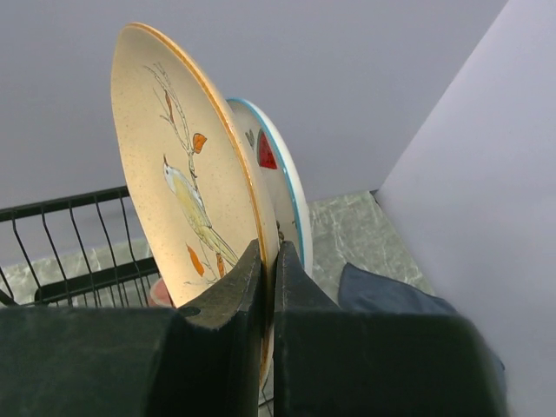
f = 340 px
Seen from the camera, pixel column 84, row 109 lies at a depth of 14.9 inches.
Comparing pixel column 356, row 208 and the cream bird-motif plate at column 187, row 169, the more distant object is pixel column 356, row 208.
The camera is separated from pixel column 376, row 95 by 21.1 inches.
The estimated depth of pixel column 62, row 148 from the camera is 16.1 inches.
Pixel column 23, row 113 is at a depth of 14.0 inches.
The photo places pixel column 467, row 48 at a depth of 20.5 inches.
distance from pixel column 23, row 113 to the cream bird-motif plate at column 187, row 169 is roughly 11.0 inches
